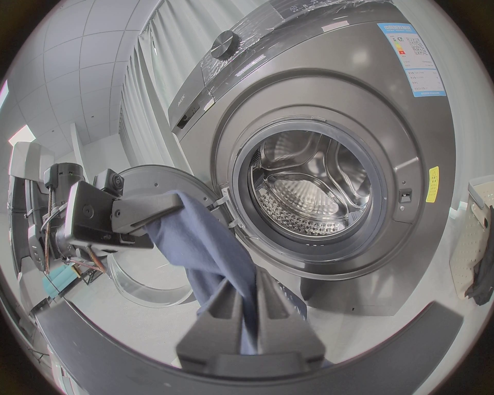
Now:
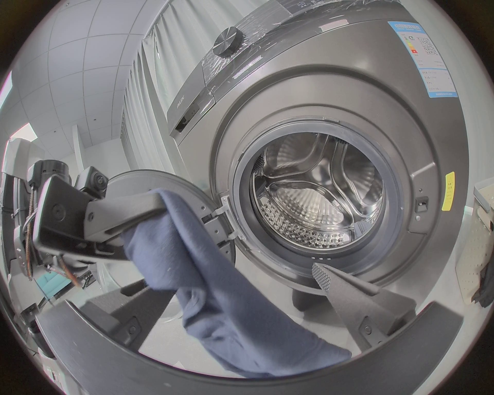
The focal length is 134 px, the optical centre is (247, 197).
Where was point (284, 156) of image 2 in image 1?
[281, 149]
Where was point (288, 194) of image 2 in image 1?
[286, 186]
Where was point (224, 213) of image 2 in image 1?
[224, 203]
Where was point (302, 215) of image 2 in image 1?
[299, 206]
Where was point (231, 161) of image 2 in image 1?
[231, 155]
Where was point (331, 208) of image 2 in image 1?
[327, 199]
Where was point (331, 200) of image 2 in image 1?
[327, 192]
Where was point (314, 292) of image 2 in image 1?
[309, 277]
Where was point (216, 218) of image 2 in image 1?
[217, 208]
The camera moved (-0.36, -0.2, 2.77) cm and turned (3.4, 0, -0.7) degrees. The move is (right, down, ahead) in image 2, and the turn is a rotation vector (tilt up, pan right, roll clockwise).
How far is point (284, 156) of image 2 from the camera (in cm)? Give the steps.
Same point in image 1: (281, 149)
Lens distortion: small
Corrected for the turn = (281, 149) rotated by (-3.4, 0, 0.7) degrees = (281, 158)
Parallax in x = 281 - 284 = -3 px, too small to triangulate
Depth by eye ~ 49.4 cm
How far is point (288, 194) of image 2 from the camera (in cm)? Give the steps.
Same point in image 1: (286, 186)
Lens distortion: small
Corrected for the turn = (286, 186) rotated by (-3.4, 0, 0.7) degrees = (286, 194)
Parallax in x = 286 - 288 = -2 px, too small to triangulate
Depth by eye ~ 55.7 cm
